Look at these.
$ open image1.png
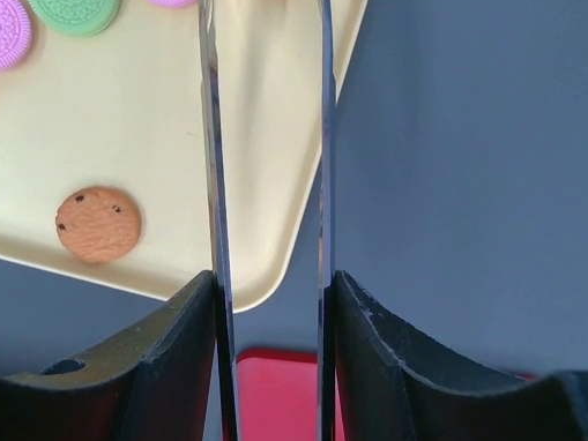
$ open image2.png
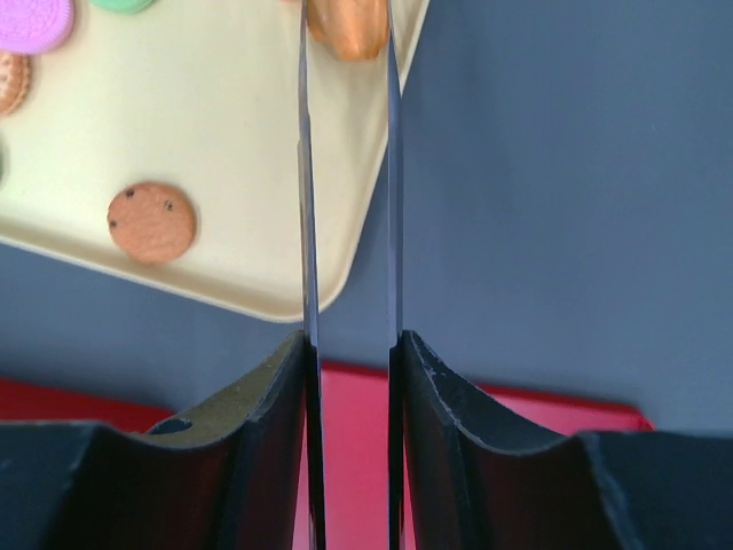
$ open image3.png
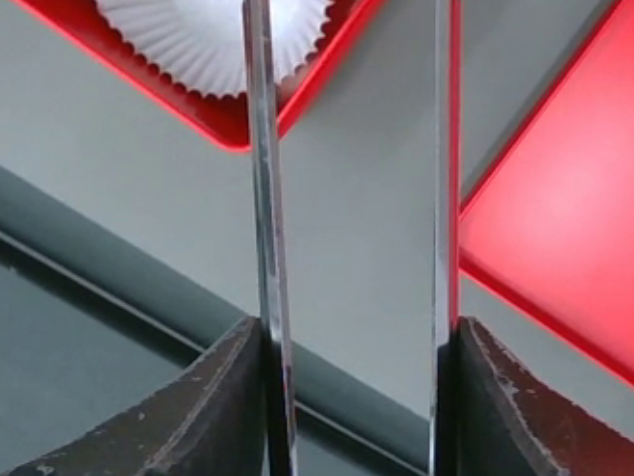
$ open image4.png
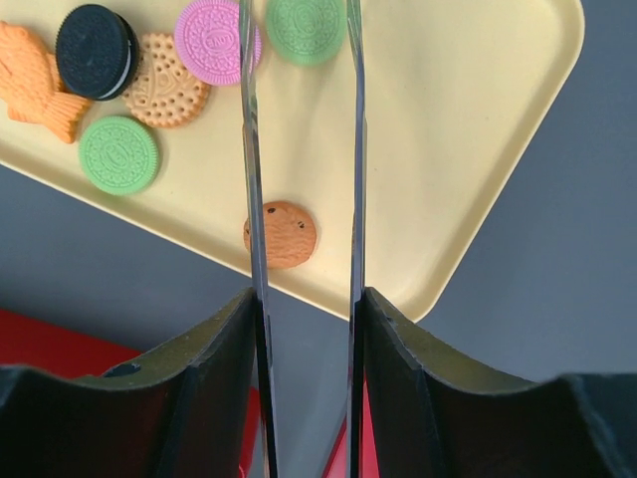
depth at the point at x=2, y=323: 23.3 cm
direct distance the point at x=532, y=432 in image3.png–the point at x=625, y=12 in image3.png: 20.4 cm
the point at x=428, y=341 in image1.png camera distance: 9.1 cm
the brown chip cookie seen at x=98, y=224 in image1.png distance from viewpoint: 23.7 cm
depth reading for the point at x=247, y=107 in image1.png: 24.0 cm
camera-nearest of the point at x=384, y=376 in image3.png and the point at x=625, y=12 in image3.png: The point at x=625, y=12 in image3.png
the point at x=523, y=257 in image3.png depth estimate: 27.8 cm
